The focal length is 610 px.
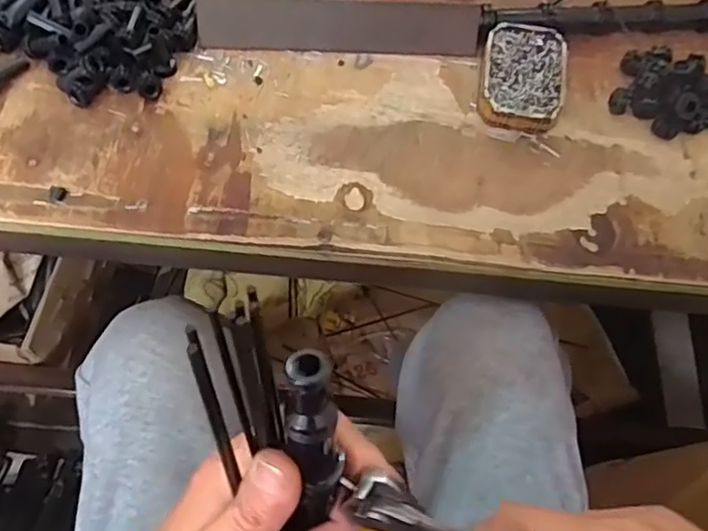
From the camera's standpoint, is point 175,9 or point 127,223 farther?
point 175,9

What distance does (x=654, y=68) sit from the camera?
1.515 ft

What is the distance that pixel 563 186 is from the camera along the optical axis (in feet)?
1.47

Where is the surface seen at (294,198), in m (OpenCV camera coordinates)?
(-0.042, -0.047, 0.431)

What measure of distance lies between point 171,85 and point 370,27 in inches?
6.26

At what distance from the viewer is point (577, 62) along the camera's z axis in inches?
19.55

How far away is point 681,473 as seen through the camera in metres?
0.66

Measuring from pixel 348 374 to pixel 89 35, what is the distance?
2.544 feet

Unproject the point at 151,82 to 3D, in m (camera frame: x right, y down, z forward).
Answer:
(-0.149, -0.134, 0.452)

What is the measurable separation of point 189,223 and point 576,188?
274 mm

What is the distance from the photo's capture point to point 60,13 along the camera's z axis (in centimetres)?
47.1

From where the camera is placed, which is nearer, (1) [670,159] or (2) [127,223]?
(2) [127,223]

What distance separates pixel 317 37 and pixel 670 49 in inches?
10.71

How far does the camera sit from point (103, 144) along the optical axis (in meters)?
0.44

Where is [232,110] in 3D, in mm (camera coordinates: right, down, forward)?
(-90, -116, 460)

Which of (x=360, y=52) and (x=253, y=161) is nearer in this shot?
(x=253, y=161)

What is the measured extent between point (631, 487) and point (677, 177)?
0.42m

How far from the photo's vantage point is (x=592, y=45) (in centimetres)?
50.7

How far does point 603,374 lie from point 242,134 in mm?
853

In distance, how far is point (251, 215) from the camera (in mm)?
423

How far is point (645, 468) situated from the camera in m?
0.73
